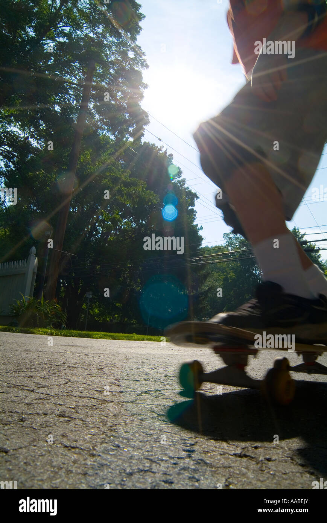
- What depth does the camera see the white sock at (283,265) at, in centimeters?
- It's 83.9 cm away.
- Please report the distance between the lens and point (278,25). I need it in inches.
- Around 34.1 in.
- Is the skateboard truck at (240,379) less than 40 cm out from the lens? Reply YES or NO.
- NO
